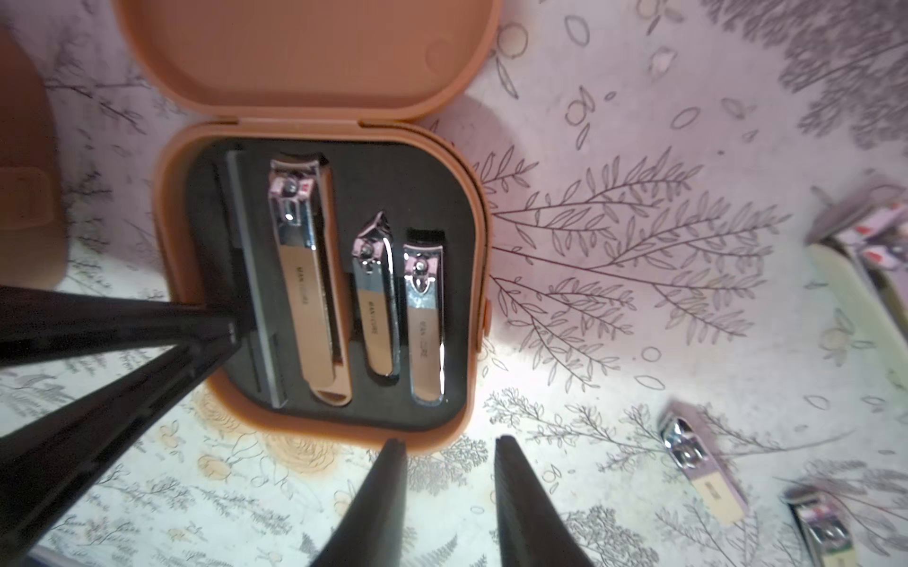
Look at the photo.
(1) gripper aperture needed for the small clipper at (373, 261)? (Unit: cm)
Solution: Side to side, the width of the small clipper at (373, 261) is about 1.4 cm.
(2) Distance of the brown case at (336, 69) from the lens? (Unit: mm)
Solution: Relative to the camera, the brown case at (336, 69) sits at a depth of 92 mm.
